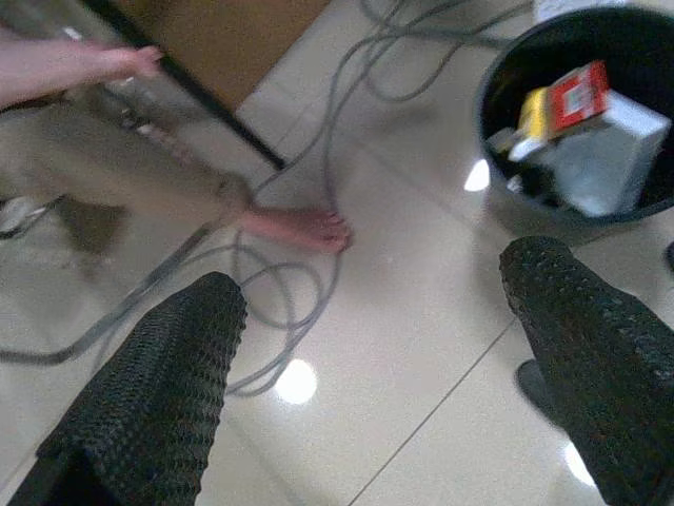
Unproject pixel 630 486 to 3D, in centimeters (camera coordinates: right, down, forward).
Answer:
(4.3, 3.4, 6.3)

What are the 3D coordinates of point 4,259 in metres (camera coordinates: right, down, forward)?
(-0.818, 0.016, 1.037)

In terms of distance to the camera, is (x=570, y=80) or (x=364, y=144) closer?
(x=570, y=80)

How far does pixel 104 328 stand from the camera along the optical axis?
0.898m

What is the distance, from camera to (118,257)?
3.052 feet

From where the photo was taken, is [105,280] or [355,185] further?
[105,280]

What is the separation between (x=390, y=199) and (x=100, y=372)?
2.354 feet

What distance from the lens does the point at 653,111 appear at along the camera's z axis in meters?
0.513

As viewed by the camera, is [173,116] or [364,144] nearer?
[364,144]

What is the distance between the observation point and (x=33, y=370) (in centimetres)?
93.5

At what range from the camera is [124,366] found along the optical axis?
0.065 metres

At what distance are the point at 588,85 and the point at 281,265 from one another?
0.549 m

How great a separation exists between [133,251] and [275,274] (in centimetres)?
34.9

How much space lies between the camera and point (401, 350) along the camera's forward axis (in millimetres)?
709

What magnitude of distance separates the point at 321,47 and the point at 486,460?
808mm

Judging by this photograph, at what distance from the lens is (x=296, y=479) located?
721 mm

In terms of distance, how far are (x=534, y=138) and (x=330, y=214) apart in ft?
1.204

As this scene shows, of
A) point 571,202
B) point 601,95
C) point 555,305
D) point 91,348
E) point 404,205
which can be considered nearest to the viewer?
point 555,305

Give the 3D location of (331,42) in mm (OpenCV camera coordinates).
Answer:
(-18, -428, 868)

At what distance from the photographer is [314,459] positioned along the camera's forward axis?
71.8 cm

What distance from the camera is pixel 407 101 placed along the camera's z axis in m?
0.795

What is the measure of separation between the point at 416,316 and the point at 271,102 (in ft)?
1.716

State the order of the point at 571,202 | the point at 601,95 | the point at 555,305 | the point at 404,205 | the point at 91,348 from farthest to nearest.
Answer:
the point at 91,348 > the point at 404,205 > the point at 571,202 > the point at 601,95 > the point at 555,305
